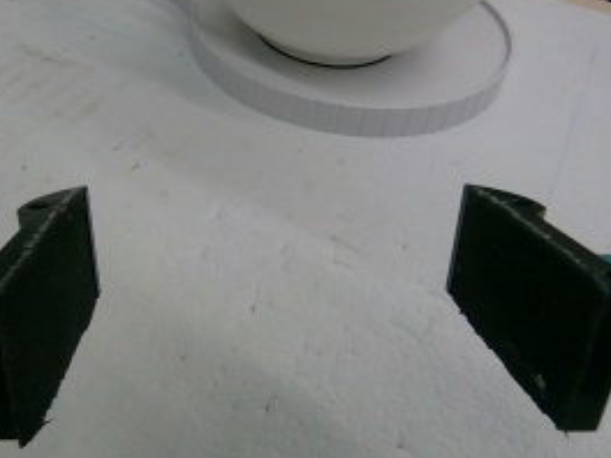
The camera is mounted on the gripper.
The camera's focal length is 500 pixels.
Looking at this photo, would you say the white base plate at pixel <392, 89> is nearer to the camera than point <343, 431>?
nope
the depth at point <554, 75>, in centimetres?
about 28.7 cm
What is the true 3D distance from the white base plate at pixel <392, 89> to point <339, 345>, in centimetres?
about 12.7 cm
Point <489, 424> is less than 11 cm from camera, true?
nope
